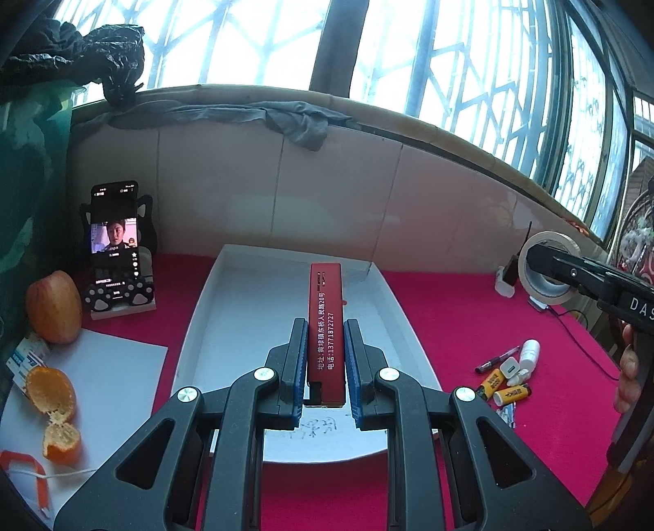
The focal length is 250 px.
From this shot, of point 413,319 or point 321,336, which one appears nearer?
point 321,336

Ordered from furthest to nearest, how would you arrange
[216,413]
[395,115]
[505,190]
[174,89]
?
1. [505,190]
2. [395,115]
3. [174,89]
4. [216,413]

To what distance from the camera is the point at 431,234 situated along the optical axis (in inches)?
19.11

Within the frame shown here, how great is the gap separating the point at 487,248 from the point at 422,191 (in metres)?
0.281

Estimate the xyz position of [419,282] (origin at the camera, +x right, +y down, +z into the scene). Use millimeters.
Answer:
(198, 29, 490)

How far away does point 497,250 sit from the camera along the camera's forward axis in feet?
1.865

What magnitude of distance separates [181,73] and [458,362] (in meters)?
0.778

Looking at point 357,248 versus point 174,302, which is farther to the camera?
point 357,248

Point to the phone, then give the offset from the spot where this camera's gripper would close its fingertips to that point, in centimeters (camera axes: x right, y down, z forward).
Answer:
(116, 237), offset (-26.7, -7.5, 11.4)

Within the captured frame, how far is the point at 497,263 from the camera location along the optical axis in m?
0.594

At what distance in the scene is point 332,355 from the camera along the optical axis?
0.353 ft

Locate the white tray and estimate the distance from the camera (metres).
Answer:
(229, 294), 0.337 metres

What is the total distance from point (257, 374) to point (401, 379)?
1.91 inches

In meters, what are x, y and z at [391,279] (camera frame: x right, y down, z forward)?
(0.132, 0.021, 0.477)

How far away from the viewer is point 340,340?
0.112m

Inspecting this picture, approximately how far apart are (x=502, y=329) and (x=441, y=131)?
1.337ft

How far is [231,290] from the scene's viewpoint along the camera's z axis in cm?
34.5

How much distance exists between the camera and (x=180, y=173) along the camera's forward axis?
320mm

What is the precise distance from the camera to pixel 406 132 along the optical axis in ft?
1.307

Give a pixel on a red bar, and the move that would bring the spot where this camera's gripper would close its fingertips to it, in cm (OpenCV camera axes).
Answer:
(324,326), offset (0.1, -0.7, -1.3)
